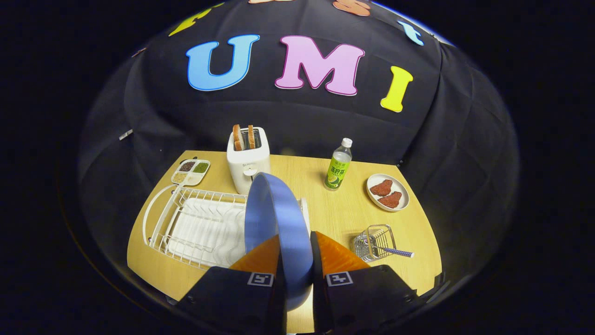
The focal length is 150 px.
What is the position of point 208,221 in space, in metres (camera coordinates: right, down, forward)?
(-0.270, 0.158, 0.356)

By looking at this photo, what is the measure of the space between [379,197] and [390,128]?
1.547 feet

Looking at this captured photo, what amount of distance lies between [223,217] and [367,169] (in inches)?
24.54

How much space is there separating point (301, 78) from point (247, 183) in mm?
488

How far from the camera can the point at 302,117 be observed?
2.013 feet

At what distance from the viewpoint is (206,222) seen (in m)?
0.354

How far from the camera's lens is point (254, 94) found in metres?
0.509

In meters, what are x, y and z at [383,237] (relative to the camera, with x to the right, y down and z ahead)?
(0.223, 0.201, 0.341)

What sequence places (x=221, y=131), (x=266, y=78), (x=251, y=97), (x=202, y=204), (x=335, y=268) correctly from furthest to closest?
1. (x=221, y=131)
2. (x=251, y=97)
3. (x=266, y=78)
4. (x=202, y=204)
5. (x=335, y=268)

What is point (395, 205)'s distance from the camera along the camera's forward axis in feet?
1.602

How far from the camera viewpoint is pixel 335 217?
448 millimetres

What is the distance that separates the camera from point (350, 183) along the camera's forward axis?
57.6 cm

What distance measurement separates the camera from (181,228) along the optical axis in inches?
12.40

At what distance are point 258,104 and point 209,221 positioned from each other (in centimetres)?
52.2

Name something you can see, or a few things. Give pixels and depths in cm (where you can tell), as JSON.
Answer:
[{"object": "wire basket", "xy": [372, 241]}, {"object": "toaster", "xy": [248, 158], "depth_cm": 37.5}, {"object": "wooden table", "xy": [343, 214], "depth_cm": 46.1}, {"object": "spoon", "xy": [394, 251]}, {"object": "green-labelled bottle", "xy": [339, 164], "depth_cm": 45.3}, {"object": "blue plate", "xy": [279, 223]}]

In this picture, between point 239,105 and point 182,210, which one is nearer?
point 182,210

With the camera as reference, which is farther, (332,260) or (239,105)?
(239,105)

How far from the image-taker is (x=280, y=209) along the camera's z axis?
0.361 feet
